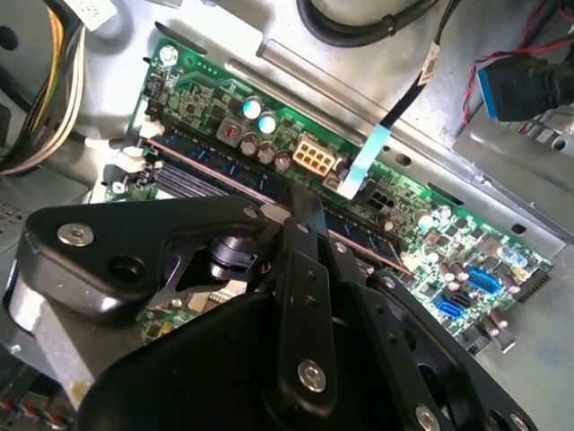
The estimated depth of pixel [65, 305] from the camera is 7 centimetres.
Seen from the camera, pixel [73, 247] lies at a depth of 7 centimetres.
Relative to the camera, pixel [198, 34] sits at a depth of 16 centimetres.
From where the picture was taken, pixel [122, 246] is about 7 centimetres away.
Pixel [73, 247] and pixel [459, 172] are 19 centimetres apart.
A straight line from pixel [122, 246] to pixel [233, 305] would be 3 centimetres long.
Looking through the camera, pixel [459, 172] is about 19 centimetres away.
